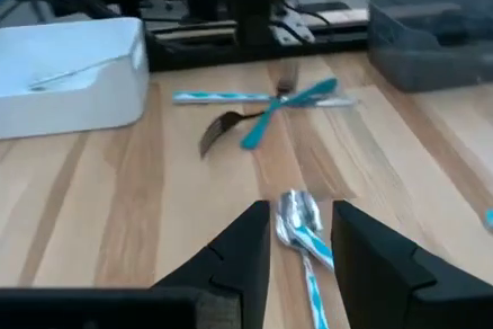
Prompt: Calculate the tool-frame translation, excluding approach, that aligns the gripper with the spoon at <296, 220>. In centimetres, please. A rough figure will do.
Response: right by 1 cm and down by 9 cm

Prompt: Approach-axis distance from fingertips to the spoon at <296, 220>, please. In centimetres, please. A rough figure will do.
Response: 15 cm

